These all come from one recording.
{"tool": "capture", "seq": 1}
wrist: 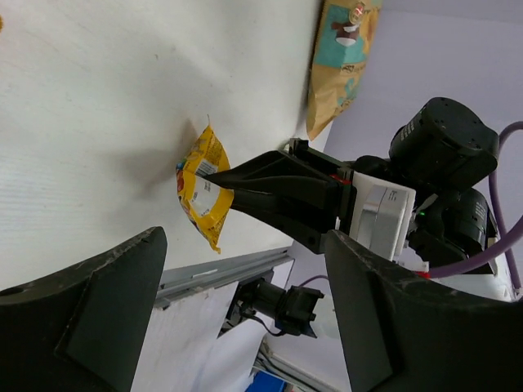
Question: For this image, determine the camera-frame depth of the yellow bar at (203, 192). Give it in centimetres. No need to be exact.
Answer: 26

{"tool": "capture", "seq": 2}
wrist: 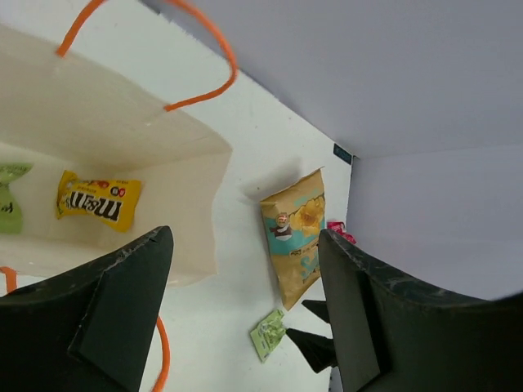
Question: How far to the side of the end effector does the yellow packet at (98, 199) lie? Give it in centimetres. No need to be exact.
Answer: 19 left

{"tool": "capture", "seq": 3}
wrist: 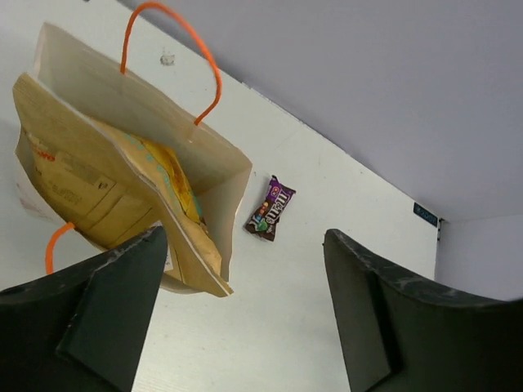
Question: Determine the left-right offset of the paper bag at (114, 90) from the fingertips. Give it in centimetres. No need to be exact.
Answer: 13 left

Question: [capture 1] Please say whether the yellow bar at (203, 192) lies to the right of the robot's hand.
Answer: no

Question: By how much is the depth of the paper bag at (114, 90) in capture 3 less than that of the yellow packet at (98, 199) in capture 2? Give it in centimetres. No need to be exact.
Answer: 10

